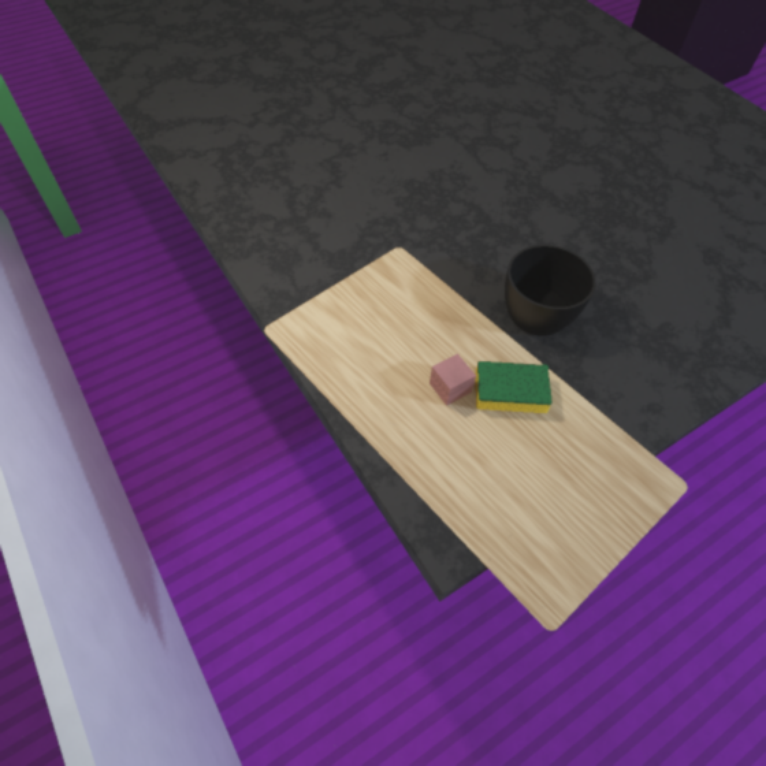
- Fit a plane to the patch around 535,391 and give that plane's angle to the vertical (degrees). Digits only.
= 90
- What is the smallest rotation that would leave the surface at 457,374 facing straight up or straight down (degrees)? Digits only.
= 0
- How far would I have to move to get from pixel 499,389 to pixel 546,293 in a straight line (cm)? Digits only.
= 21.2
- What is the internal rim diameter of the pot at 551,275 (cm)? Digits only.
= 11.5
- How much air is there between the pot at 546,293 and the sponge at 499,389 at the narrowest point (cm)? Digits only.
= 5.9
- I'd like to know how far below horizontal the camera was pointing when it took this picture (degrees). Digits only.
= 57
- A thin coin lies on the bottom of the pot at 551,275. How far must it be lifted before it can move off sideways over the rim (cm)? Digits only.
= 7.2
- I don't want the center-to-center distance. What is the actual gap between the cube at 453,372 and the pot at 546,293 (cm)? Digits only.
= 11.4
